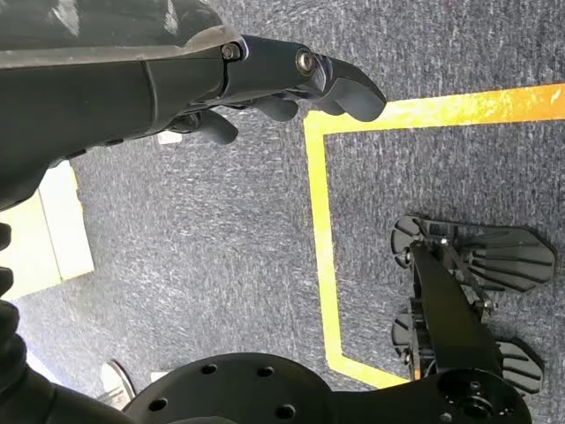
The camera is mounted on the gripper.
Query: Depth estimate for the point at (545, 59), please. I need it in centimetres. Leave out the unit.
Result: 59.8
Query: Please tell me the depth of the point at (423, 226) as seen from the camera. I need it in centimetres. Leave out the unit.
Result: 76.5
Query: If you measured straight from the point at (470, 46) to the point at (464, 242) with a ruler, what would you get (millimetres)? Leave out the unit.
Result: 350
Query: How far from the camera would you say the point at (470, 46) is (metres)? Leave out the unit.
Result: 0.660
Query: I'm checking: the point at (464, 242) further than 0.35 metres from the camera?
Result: yes
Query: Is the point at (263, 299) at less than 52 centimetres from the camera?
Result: no
